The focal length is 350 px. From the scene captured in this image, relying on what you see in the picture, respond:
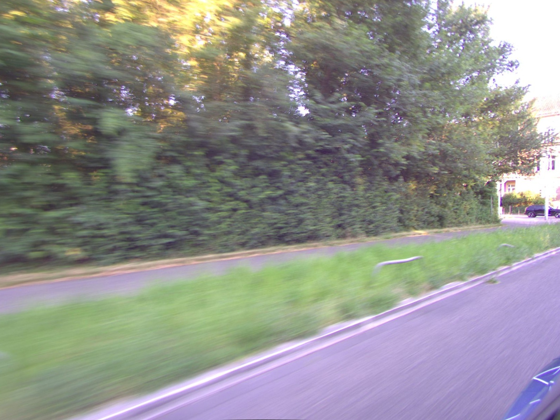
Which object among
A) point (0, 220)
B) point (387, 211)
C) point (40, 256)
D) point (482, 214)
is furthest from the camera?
point (482, 214)

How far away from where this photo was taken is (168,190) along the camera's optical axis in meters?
8.06

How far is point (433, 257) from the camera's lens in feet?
22.3

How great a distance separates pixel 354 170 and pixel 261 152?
3.53 m

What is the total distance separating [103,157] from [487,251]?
8.54 meters

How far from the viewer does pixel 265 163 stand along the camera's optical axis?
31.1ft

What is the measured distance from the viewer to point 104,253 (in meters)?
7.52

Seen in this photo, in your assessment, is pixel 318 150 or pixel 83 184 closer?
pixel 83 184

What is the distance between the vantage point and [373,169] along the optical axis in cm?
1434

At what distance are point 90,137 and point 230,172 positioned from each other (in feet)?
11.5

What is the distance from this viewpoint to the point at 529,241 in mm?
11144

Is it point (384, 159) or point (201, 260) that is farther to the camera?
point (384, 159)

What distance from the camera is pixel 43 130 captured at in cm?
717

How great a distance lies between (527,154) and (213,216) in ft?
84.9

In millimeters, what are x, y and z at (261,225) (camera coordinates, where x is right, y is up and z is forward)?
(-539, -440, 9902)

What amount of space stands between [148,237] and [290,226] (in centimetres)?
442

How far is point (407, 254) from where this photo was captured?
719 cm

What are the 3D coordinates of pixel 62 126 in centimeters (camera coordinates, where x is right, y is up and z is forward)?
(-502, 185, 780)

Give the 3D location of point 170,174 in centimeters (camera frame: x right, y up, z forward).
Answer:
(-250, 78, 781)

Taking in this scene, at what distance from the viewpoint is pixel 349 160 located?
13.0 meters

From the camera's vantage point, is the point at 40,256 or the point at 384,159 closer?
the point at 40,256

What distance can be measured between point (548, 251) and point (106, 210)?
40.8ft

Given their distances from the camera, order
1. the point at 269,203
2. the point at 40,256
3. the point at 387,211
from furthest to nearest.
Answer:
the point at 387,211, the point at 269,203, the point at 40,256
